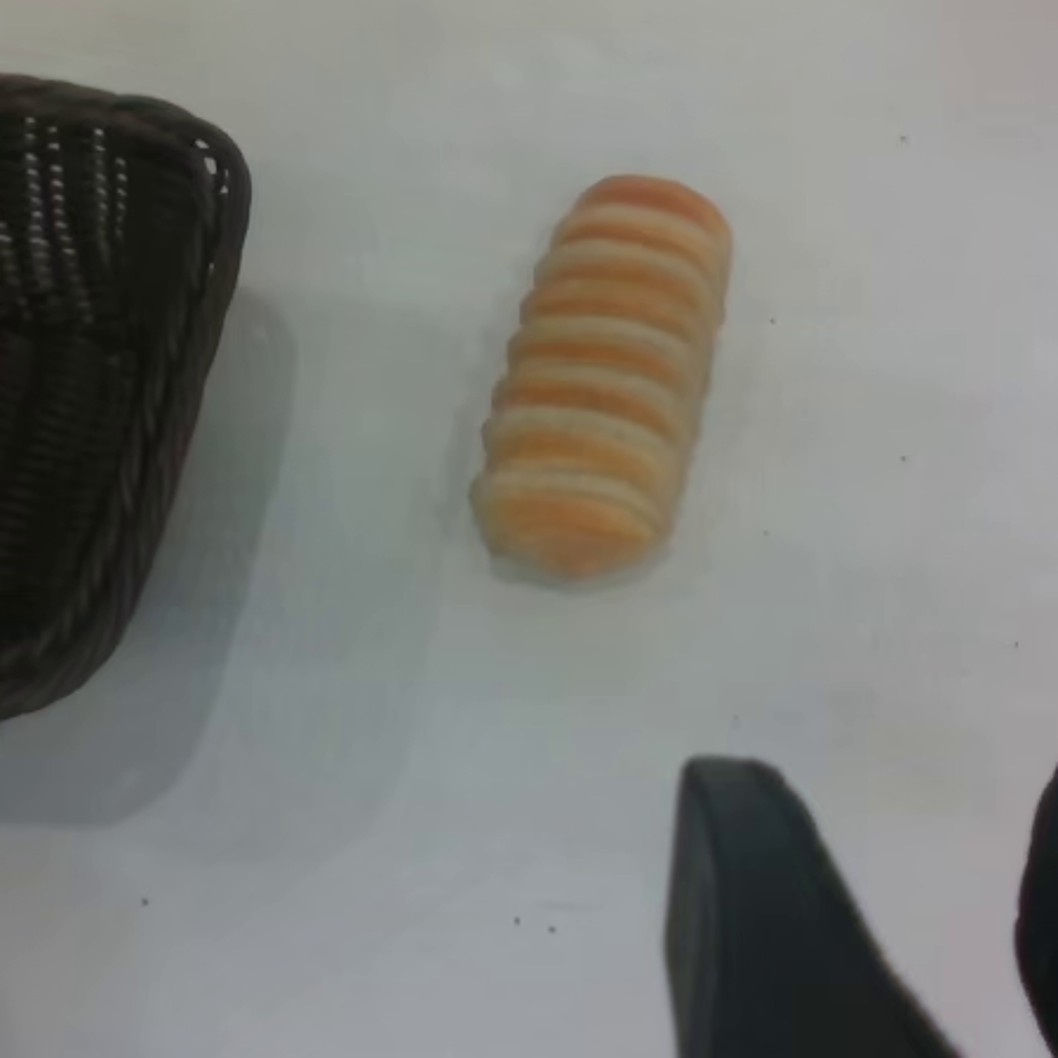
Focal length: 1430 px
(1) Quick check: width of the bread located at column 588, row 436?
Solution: 0.063 meters
